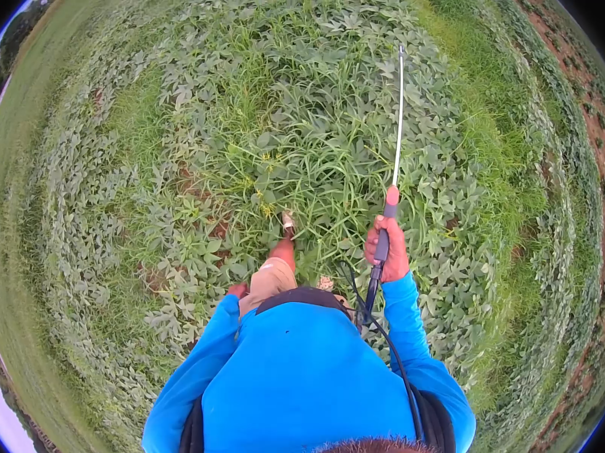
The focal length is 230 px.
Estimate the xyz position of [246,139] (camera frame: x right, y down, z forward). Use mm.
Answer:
(-245, -393, 966)

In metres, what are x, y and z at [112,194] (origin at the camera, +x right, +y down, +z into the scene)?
(-1.373, -0.252, 1.255)

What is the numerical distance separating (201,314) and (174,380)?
95.4cm

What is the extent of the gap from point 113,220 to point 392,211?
1.755 m

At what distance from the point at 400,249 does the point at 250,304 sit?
1.467 feet

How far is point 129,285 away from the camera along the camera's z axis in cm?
121.0

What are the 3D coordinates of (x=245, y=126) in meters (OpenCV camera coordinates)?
(-0.280, -0.509, 1.066)

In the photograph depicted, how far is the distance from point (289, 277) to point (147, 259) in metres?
0.956

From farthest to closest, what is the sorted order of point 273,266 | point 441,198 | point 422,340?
point 441,198 > point 273,266 > point 422,340

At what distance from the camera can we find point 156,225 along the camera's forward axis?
3.797ft

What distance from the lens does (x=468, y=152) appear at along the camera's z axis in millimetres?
967

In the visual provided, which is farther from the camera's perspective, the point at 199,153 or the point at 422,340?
the point at 199,153

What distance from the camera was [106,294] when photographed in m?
1.247

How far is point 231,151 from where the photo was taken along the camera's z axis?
3.579ft

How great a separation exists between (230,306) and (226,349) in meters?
0.201

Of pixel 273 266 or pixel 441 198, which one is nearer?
pixel 273 266

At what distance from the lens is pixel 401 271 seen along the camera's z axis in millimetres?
375

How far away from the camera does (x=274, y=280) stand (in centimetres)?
70.3

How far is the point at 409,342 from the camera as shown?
360 millimetres

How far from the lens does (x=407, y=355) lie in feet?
1.154

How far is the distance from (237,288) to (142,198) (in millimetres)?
1025

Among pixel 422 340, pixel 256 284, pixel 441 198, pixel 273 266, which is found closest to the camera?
pixel 422 340
